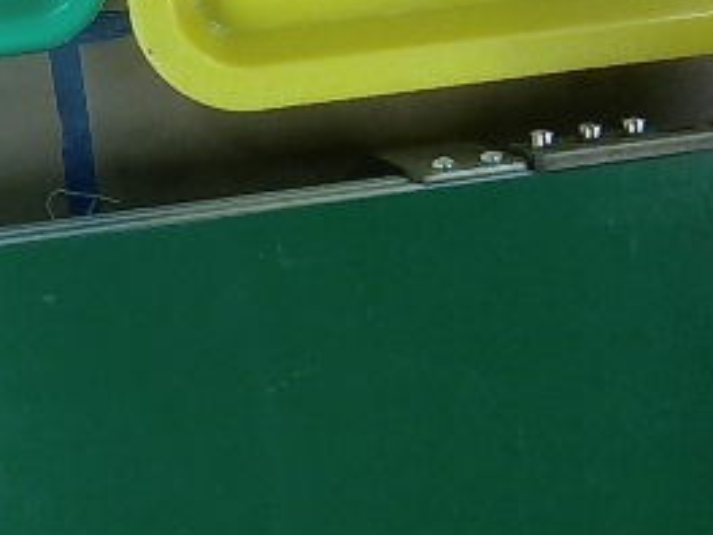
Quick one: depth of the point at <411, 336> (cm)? 38.8 cm.
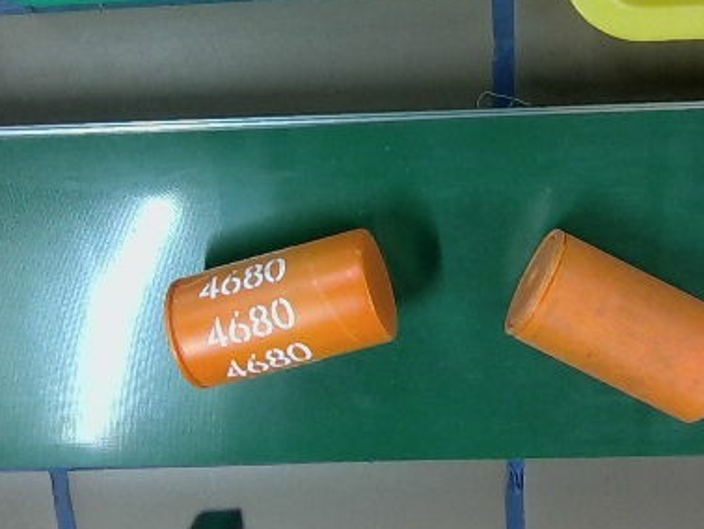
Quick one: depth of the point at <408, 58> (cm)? 39.9 cm.
